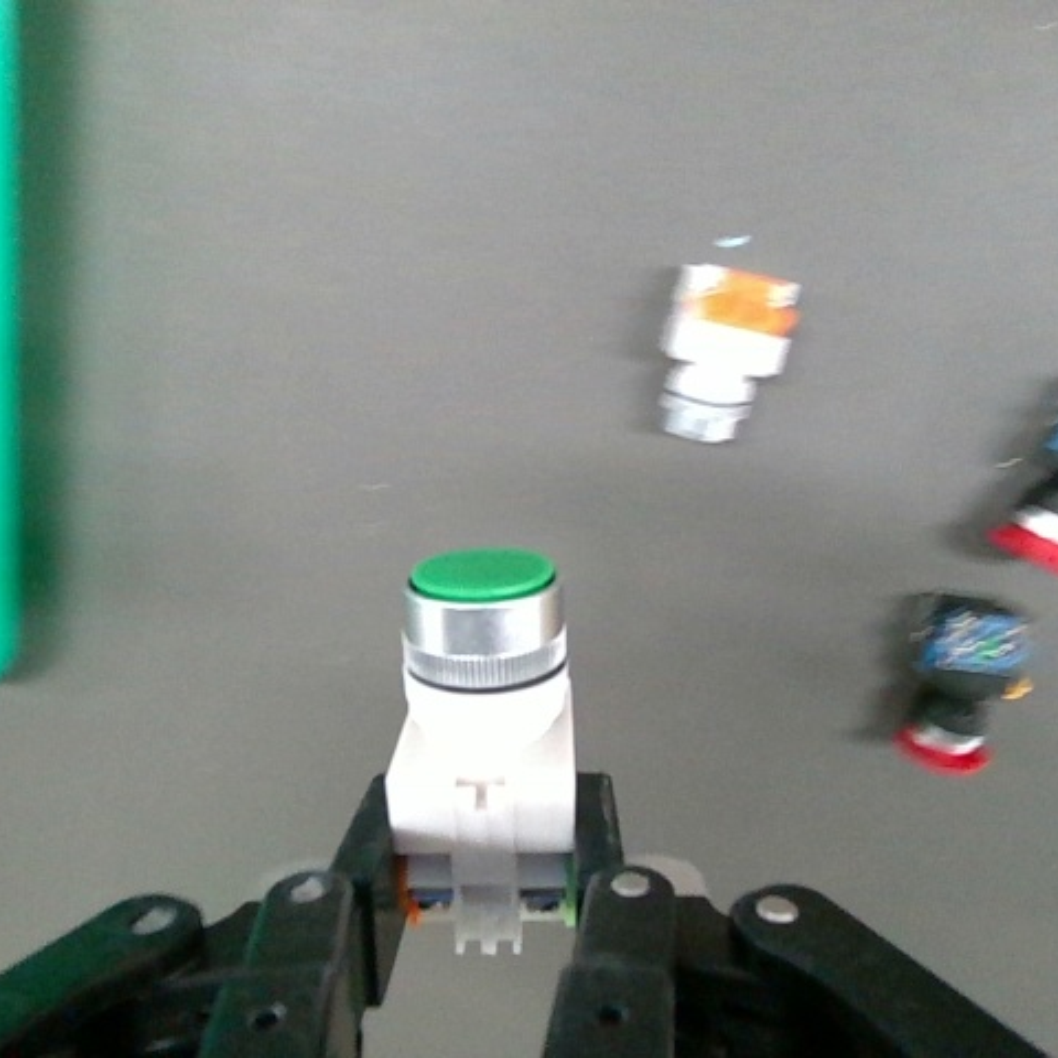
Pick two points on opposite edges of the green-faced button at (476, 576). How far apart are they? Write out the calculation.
Physical size: about 2.4 cm
Edges: (411, 576), (554, 576)
Size in the image = 554 - 411 = 143 px
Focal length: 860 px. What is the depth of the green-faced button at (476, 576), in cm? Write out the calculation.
Depth = focal length * physical size / size in the image = 860 * 2.4 / 143 = 14.4 cm
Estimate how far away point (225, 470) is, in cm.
36.1
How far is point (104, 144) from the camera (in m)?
0.316
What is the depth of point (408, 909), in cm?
14.4
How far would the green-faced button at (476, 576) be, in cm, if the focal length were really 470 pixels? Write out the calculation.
Depth = focal length * physical size / size in the image = 470 * 2.4 / 143 = 7.9 cm
